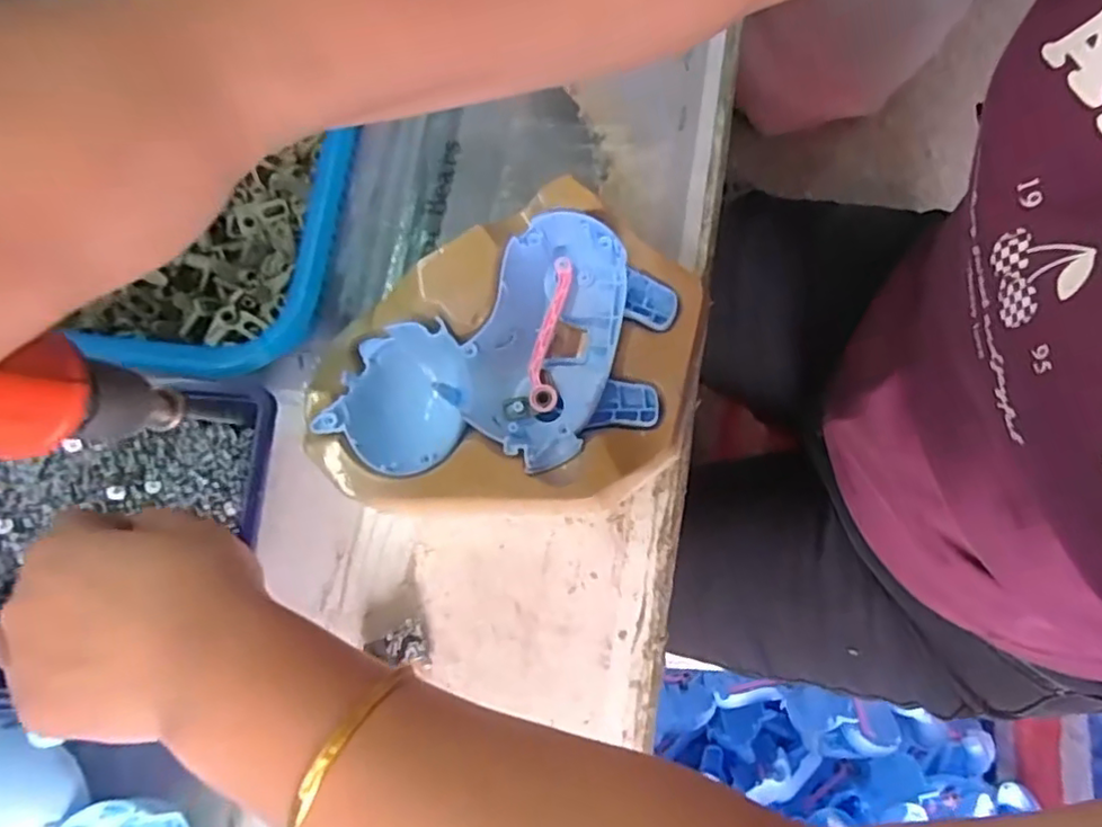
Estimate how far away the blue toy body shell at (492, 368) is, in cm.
32.7
